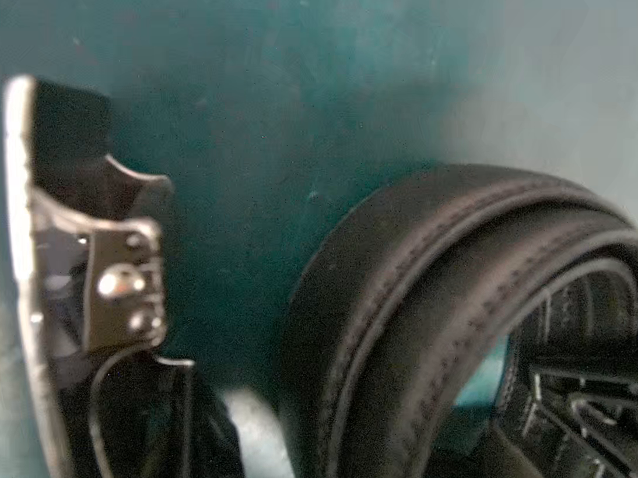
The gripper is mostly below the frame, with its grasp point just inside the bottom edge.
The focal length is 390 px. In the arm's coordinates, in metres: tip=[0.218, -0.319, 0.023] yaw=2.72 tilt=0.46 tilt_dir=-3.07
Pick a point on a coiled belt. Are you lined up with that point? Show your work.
Coiled belt: at (395, 273)
Where the gripper would land: (314, 460)
Gap right in the picture: about 0.011 m
Gap up in the picture: about 0.049 m
Picture right, in the arm's axes = (cos(yaw), sin(yaw)) = (cos(2.72), sin(2.72)) = (-0.912, 0.409)
Picture up, in the arm's axes = (-sin(yaw), cos(yaw)) = (-0.409, -0.912)
Move = gap right * picture right + gap up * picture up = 0.011 * (-0.912, 0.409) + 0.049 * (-0.409, -0.912) = (-0.030, -0.040) m
Target = tip + move = (0.218, -0.319) + (-0.030, -0.040) = (0.188, -0.359) m
Distance to move = sqrt((-0.030)^2 + (-0.040)^2) = 0.050 m
Lined up (within 0.02 m)? 0.050 >= 0.02, so no
